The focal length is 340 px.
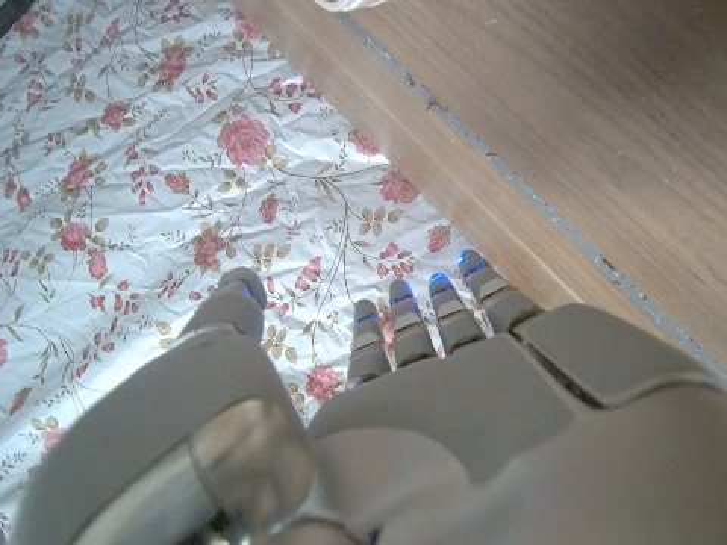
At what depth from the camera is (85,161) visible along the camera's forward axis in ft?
2.142

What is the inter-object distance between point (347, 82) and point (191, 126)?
340mm

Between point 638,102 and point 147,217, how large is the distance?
26.32 inches

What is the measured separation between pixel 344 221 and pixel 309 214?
5.8 cm

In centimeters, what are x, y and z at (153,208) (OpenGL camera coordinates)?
(-33.8, 9.7, -60.8)

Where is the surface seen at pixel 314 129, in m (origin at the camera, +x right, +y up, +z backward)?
(-0.074, 0.211, -0.564)

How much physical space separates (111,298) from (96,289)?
0.094ft

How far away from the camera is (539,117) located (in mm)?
170

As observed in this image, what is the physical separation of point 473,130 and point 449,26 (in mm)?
73

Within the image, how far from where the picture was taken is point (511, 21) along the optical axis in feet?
0.468

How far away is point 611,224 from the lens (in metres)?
0.183

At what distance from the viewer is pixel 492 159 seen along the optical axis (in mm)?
246

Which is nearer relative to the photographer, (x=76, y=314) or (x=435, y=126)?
(x=435, y=126)

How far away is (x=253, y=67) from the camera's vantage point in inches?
23.67

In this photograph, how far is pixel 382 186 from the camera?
0.529m

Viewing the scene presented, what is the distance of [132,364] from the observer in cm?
58.3

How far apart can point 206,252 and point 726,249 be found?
607 millimetres

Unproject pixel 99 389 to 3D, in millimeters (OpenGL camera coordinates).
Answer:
(-411, -172, -591)

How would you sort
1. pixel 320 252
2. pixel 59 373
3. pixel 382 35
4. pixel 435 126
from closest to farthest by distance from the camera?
1. pixel 382 35
2. pixel 435 126
3. pixel 320 252
4. pixel 59 373

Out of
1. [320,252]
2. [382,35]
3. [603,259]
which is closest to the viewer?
[603,259]

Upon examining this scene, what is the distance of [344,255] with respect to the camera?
51.7 centimetres

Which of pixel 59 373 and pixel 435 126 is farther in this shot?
pixel 59 373
